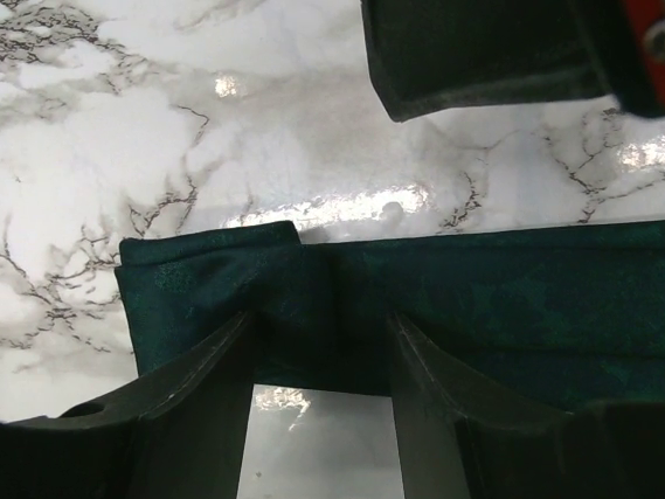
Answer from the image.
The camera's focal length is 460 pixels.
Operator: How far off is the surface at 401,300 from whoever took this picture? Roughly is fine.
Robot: 15 cm.
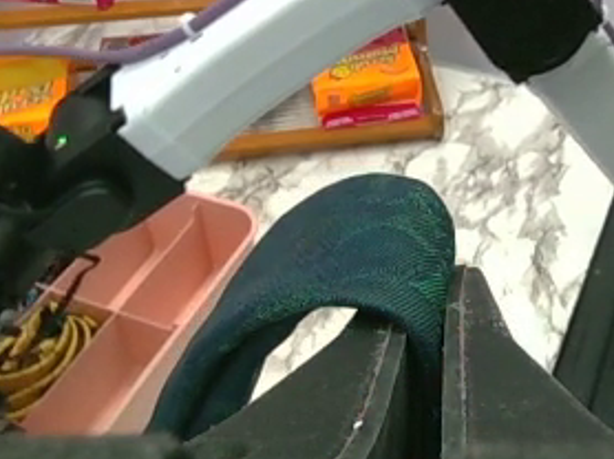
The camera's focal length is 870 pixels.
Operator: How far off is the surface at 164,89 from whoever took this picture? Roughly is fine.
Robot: 47 cm.
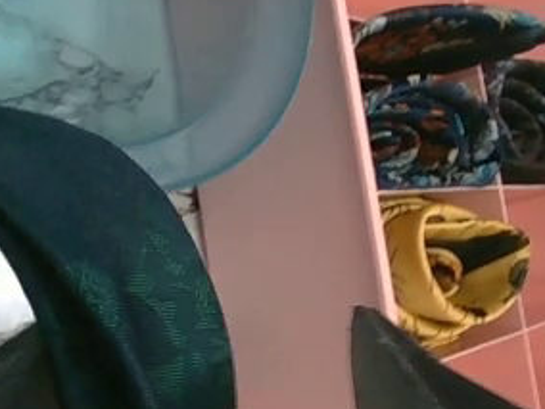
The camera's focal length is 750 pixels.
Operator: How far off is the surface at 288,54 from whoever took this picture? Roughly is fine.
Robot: 21 cm.
